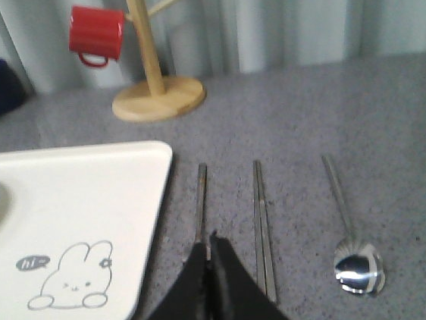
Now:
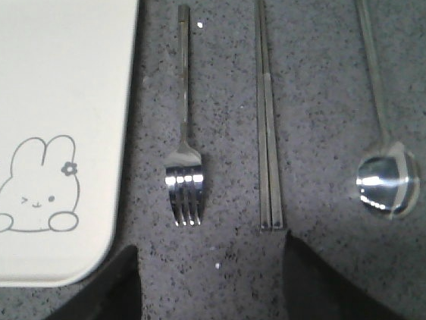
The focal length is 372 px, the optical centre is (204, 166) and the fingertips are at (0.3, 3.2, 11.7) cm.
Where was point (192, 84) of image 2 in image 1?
[206, 208]
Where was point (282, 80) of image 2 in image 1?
[273, 205]
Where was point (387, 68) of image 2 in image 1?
[351, 198]
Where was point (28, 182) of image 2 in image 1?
[71, 273]
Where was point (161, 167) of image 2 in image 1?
[179, 262]
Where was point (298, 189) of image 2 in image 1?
[288, 276]
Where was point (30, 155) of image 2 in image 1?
[76, 254]
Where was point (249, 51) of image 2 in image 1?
[249, 188]
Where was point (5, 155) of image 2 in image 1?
[56, 255]
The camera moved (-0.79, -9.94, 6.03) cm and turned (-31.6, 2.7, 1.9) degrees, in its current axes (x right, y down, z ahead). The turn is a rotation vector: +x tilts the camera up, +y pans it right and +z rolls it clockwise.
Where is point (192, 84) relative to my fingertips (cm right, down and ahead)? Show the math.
Match in image 1: (206, 208)
Lens distortion: small
Corrected for the turn = (206, 208) rotated by (31.6, -2.7, -1.9) degrees = (185, -9)
Disparity in y = -9 − 84 = -93 px
Pixels from centre = -9 − 166 = -175 px
Depth = (focal length × move down − pixels from centre × move ahead) ÷ disparity = (372 × (-9.94) − (-175) × 6.03) ÷ (-93) = (-3697.68 − (-1055.25)) ÷ (-93) = -2642.43 ÷ (-93) = 28.4 cm
Right of the camera = (x − centre x) × depth ÷ focal length = (192 − 204) × 28.4 ÷ 372 = -0.9 cm
Down from the camera = (y − centre y) × depth ÷ focal length = (84 − 166) × 28.4 ÷ 372 = -6.3 cm
From the fingertips = (right, down, depth) − fingertips = (-0.9, -6.3, 28.4) − (0.3, 3.2, 11.7) = (-1.2, -9.5, 16.7) cm
Between the fingers? no
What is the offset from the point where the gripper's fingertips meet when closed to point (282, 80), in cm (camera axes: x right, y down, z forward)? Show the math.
Match in image 1: (273, 205)
Lens distortion: small
Corrected for the turn = (273, 205) rotated by (31.6, -2.7, -1.9) degrees = (258, -14)
Disparity in y = -14 − 80 = -94 px
Pixels from centre = -14 − 166 = -180 px
Depth = (focal length × move down − pixels from centre × move ahead) ÷ disparity = (372 × (-9.94) − (-180) × 6.03) ÷ (-94) = (-3697.68 − (-1085.4)) ÷ (-94) = -2612.28 ÷ (-94) = 27.8 cm
Right of the camera = (x − centre x) × depth ÷ focal length = (282 − 204) × 27.8 ÷ 372 = 5.8 cm
Down from the camera = (y − centre y) × depth ÷ focal length = (80 − 166) × 27.8 ÷ 372 = -6.4 cm
From the fingertips = (right, down, depth) − fingertips = (5.8, -6.4, 27.8) − (0.3, 3.2, 11.7) = (5.5, -9.6, 16.1) cm
Between the fingers? no
